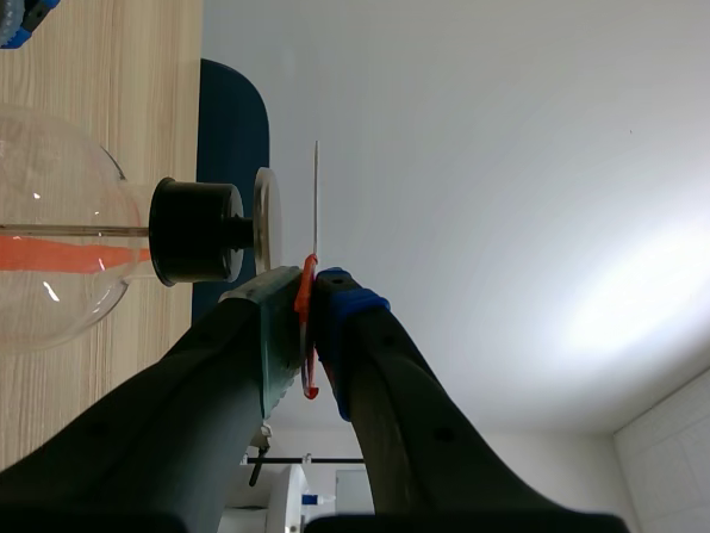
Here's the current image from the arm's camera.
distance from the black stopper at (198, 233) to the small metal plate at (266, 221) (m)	0.025
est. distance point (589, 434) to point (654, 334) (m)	1.087
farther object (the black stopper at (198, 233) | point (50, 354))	point (50, 354)
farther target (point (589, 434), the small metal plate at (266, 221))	point (589, 434)
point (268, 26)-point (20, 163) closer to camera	point (20, 163)
